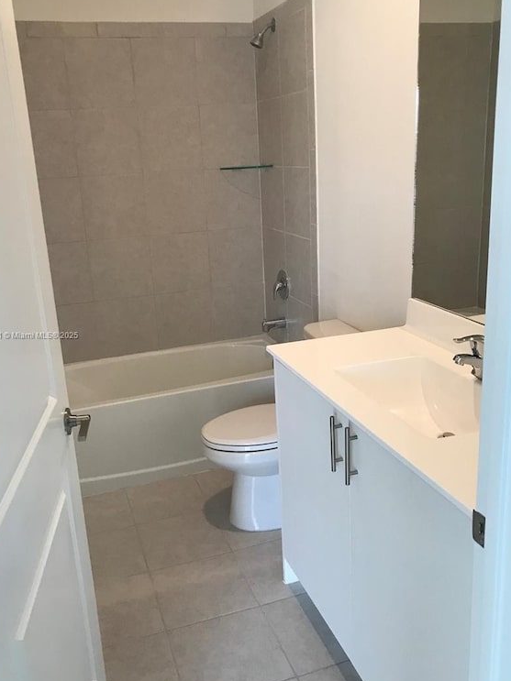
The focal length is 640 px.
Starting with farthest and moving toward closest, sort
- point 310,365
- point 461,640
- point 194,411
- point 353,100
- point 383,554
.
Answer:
point 194,411
point 353,100
point 310,365
point 383,554
point 461,640

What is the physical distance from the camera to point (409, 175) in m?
2.08

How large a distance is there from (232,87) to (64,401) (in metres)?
2.41

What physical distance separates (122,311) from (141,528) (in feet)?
4.19

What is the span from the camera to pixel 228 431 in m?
2.50

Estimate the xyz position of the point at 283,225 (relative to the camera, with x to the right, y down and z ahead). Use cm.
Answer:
(14, -58, 324)

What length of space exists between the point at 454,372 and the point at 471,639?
0.84 m

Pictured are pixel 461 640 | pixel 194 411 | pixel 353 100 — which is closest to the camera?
pixel 461 640

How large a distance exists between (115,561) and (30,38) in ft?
7.86

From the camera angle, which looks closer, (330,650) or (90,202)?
(330,650)

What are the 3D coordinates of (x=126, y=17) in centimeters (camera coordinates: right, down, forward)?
(-63, -158, 310)

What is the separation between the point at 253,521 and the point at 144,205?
1.74 m

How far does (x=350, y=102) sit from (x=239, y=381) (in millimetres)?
1361

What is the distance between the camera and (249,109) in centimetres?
342

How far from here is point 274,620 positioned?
81.6 inches

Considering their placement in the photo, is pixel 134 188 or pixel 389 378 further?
pixel 134 188

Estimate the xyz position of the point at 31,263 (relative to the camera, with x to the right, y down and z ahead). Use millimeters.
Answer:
(-446, -153, 1266)

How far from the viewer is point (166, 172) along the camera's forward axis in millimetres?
3357

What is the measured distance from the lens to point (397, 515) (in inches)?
53.0

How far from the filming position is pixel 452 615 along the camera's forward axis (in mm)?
1175

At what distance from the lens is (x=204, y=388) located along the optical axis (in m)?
3.02

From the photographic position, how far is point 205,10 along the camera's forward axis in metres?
3.22
